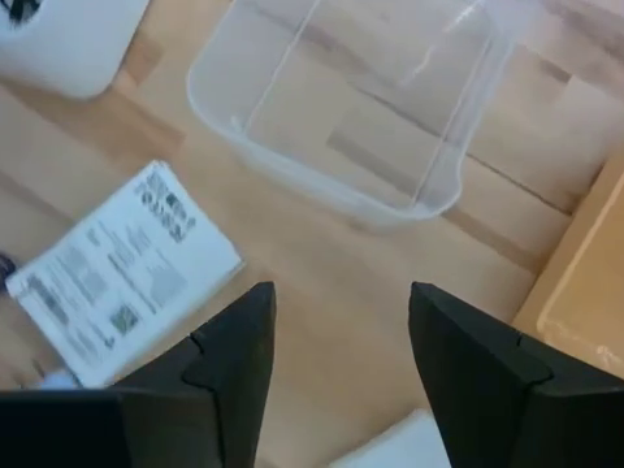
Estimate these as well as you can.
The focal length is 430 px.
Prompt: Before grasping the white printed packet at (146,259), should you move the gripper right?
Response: no

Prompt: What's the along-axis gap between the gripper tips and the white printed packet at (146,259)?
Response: 4.9 inches

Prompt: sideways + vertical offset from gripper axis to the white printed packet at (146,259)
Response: 4.1 inches left, 1.7 inches down

